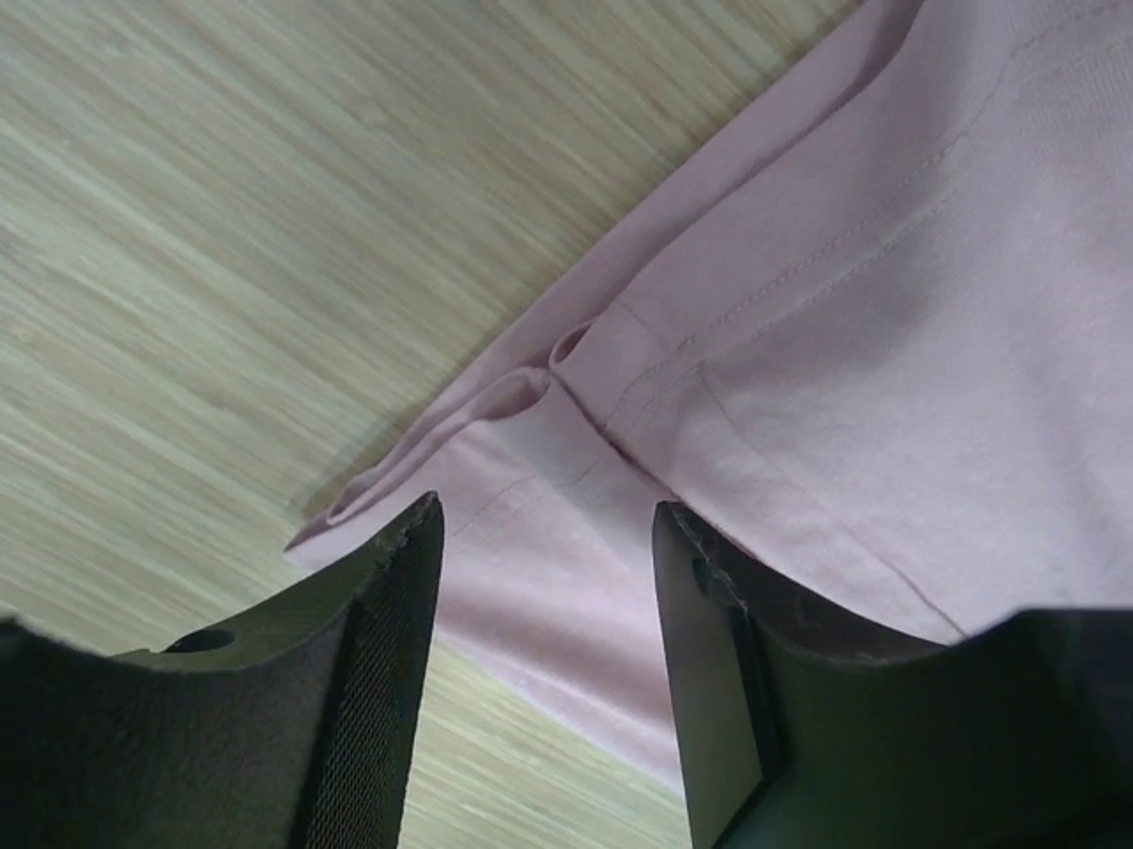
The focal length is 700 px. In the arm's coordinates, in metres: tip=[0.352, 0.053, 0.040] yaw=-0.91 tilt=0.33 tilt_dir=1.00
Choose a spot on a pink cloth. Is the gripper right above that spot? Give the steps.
Pink cloth: at (852, 340)
Spot straight below the gripper: (558, 480)
Error right in the image ≈ 0.058 m
Error up in the image ≈ 0.037 m
Image right, in the arm's axes = (cos(yaw), sin(yaw)) = (cos(-0.91), sin(-0.91)) = (0.614, -0.790)
Image up, in the arm's axes = (-sin(yaw), cos(yaw)) = (0.790, 0.614)
Move = error right × image right + error up × image up = 0.058 × (0.614, -0.790) + 0.037 × (0.790, 0.614) = (0.065, -0.023) m
Target = tip + move = (0.352, 0.053) + (0.065, -0.023) = (0.417, 0.030) m
Distance to move = √(0.065² + (-0.023)²) = 0.069 m
Lined up (within 0.02 m)? 0.069 ≥ 0.02, so no
